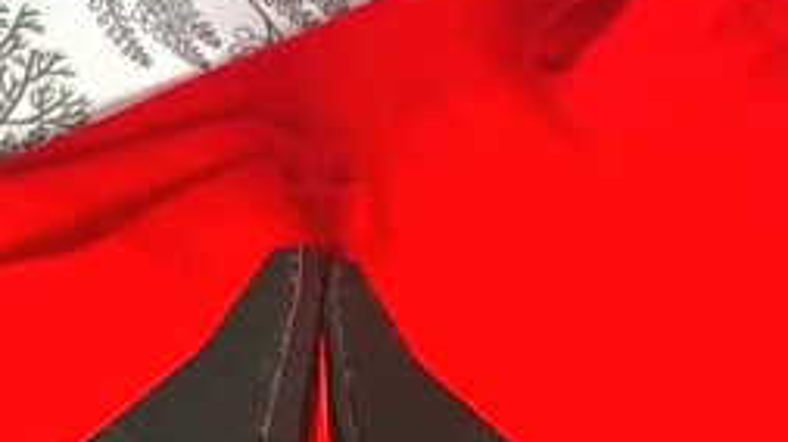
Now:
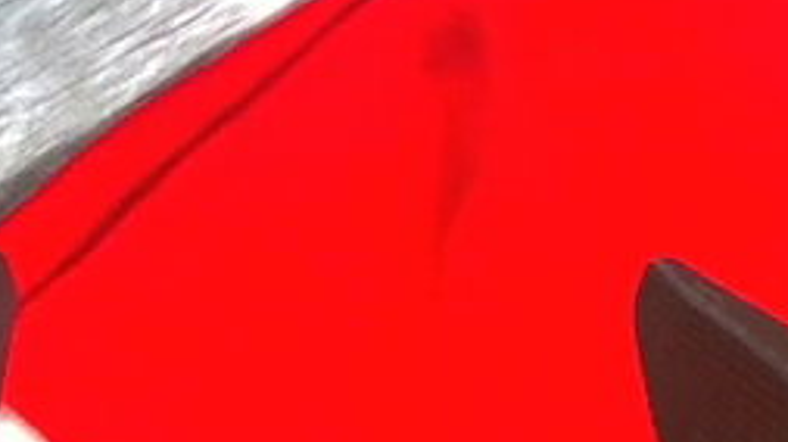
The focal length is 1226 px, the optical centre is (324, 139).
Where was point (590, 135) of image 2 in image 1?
[515, 308]
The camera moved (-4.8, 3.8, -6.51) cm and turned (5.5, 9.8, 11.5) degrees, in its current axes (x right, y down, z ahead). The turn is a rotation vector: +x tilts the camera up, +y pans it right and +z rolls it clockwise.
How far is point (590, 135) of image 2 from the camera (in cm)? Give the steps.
In image 1: (515, 308)
Lens distortion: small
Without the rotation = (515, 308) rotated by (-5.5, -9.8, -11.5) degrees = (348, 405)
Shift in y = 405 − 135 = 270 px
Pixels from centre = 405 − 139 = 266 px
Depth = (focal length × move down − pixels from centre × move ahead) ÷ shift = (1226 × 3.8 − 266 × (-6.51)) ÷ 270 = (4658.8 − (-1731.66)) ÷ 270 = 6390.46 ÷ 270 = 23.7 cm
